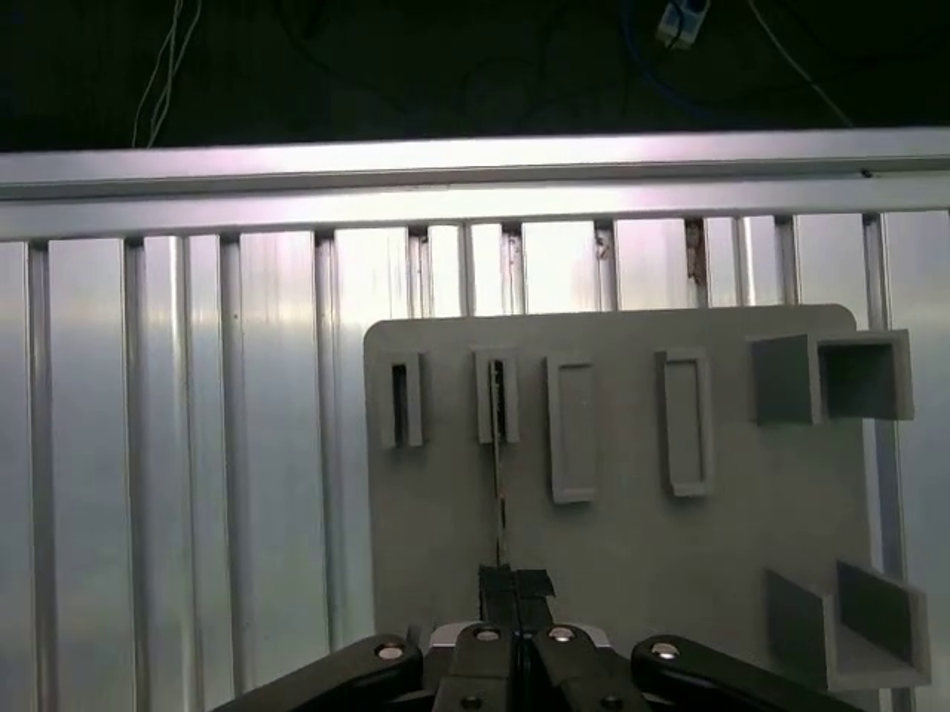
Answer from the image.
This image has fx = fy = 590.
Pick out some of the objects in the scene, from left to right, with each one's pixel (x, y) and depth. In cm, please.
1. gray rectangular slot holder: [398, 386], 22.2 cm
2. gray rectangular slot holder: [483, 358], 22.0 cm
3. gray rectangular slot holder: [572, 407], 23.3 cm
4. gray plastic board: [637, 539], 24.0 cm
5. gray rectangular slot holder: [686, 433], 23.4 cm
6. gray rectangular slot holder: [806, 378], 20.8 cm
7. gray rectangular slot holder: [870, 632], 22.5 cm

